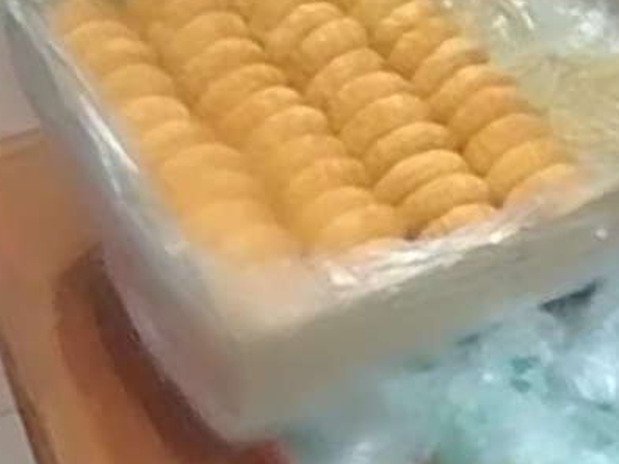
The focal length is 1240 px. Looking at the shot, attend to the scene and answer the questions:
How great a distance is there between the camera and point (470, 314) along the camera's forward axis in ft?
2.459

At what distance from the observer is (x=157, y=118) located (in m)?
0.789

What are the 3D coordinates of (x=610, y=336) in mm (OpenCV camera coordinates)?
(183, 63, 746)

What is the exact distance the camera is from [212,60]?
83.7 cm

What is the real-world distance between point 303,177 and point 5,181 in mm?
307

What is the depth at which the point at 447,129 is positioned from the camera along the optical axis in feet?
2.680

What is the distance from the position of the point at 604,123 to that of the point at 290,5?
24.1cm

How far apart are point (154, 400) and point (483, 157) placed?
277 mm

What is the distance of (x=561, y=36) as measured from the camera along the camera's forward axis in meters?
0.937

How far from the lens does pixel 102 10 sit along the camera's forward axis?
34.25 inches

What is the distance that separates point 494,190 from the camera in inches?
30.68

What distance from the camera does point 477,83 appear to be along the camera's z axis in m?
0.826

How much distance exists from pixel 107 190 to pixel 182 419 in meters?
0.190

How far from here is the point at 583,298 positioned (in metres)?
0.789

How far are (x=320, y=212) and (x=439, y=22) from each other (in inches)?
8.22

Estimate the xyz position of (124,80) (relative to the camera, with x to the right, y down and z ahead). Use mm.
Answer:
(-120, -99, 823)

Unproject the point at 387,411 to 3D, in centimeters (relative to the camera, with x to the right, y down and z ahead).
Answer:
(4.5, 10.1, 70.3)

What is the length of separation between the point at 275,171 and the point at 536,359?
199mm
